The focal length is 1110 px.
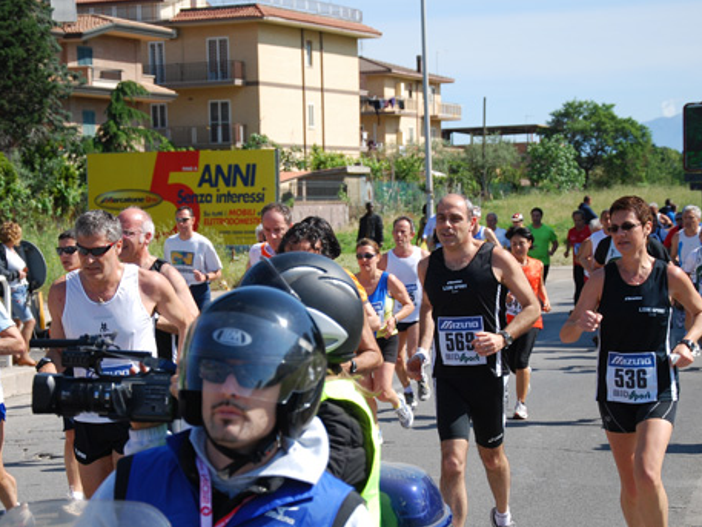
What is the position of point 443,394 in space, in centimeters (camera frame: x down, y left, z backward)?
(72, -51, -610)

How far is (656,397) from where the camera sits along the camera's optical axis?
5.54m

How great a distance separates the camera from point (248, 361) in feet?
7.63

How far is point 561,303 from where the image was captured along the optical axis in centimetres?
2174

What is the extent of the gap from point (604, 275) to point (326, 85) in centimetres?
6358

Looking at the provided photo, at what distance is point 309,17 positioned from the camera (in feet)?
219

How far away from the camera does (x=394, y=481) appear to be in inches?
141

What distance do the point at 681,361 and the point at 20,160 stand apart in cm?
3845

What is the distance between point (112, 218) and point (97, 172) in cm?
2685

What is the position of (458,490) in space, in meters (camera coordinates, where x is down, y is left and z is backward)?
(1.19, -0.56, -5.83)

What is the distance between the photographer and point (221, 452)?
2339 millimetres

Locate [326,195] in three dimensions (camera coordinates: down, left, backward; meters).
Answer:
(-3.22, 1.17, -52.95)

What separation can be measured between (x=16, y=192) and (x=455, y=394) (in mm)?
29311

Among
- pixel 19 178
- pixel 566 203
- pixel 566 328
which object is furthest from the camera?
pixel 566 203

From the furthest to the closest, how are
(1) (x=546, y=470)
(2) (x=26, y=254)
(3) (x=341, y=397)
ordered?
(2) (x=26, y=254)
(1) (x=546, y=470)
(3) (x=341, y=397)

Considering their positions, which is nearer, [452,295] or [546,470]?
[452,295]

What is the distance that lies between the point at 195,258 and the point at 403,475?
9.24 m

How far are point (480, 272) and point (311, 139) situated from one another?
61612mm

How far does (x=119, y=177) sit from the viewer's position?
31478mm

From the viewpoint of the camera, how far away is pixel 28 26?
41445 mm

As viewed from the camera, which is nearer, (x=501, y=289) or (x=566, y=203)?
(x=501, y=289)

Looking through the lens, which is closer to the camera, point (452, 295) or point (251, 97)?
point (452, 295)

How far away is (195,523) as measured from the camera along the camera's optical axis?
231 centimetres
